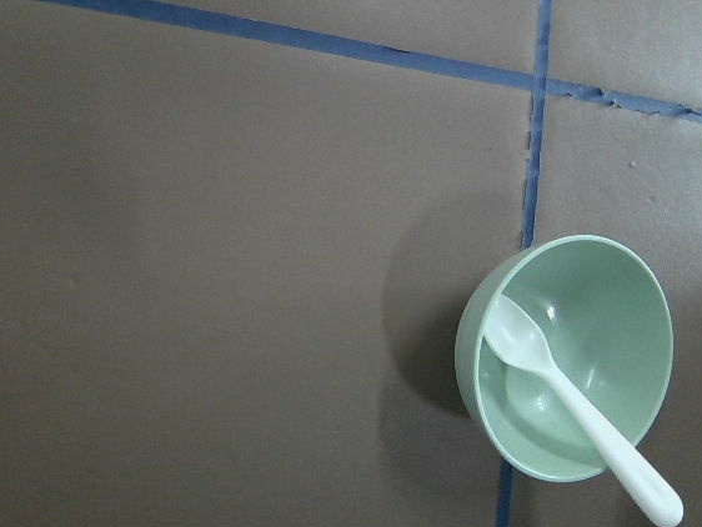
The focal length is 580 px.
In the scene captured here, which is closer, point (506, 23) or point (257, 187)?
point (257, 187)

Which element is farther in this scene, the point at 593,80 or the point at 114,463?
the point at 593,80

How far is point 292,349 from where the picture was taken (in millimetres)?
314

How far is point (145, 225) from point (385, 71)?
6.09 inches

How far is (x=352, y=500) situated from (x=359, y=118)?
216mm

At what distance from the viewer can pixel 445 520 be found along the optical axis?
1.153 ft

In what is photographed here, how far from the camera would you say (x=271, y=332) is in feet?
1.01

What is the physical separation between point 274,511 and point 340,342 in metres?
0.10

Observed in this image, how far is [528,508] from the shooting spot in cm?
37.3

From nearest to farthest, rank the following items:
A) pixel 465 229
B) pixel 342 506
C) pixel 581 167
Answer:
pixel 342 506
pixel 465 229
pixel 581 167

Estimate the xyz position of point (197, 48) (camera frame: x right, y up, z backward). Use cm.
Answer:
(-7.6, 10.7, -29.0)

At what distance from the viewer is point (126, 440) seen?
0.28m

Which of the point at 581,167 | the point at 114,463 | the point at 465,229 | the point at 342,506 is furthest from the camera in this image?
the point at 581,167

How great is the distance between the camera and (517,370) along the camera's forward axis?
1.164ft

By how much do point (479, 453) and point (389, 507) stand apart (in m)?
0.07

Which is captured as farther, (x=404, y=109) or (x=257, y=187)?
(x=404, y=109)

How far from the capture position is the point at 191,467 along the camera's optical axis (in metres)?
0.30

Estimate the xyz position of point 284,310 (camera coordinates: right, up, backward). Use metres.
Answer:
(-0.036, -0.025, -0.311)

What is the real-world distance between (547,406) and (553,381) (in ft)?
0.07

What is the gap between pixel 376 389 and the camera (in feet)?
1.09

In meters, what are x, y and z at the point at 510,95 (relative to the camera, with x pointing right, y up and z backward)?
(0.096, 0.102, -0.356)

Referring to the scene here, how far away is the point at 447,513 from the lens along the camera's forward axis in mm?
352

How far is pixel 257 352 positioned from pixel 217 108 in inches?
5.04
